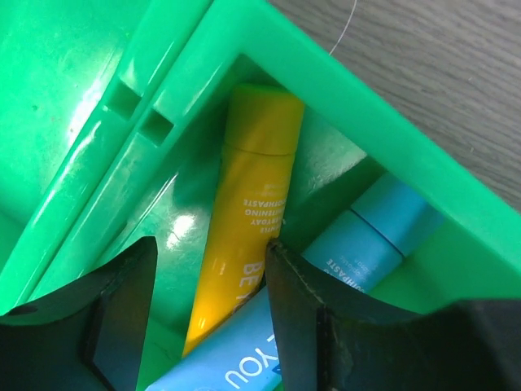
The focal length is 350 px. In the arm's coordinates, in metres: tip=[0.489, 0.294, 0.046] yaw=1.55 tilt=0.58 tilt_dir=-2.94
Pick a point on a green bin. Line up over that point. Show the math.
Green bin: at (17, 219)
Going straight down, the gripper lands at: (208, 242)
Offset right in the picture: about -0.109 m
Offset up in the picture: about -0.004 m
Picture right, in the arm's axes = (cos(yaw), sin(yaw)) = (cos(1.55), sin(1.55)) = (0.021, 1.000)
Picture up, in the arm's axes = (-sin(yaw), cos(yaw)) = (-1.000, 0.021)
Move = offset right * picture right + offset up * picture up = -0.109 * (0.021, 1.000) + (-0.004) * (-1.000, 0.021) = (0.002, -0.109) m
Target = tip + move = (0.489, 0.294) + (0.002, -0.109) = (0.491, 0.185) m
Distance to move = sqrt(0.002^2 + (-0.109)^2) = 0.109 m
Lined up before moving (within 0.02 m)? 0.109 >= 0.02, so no
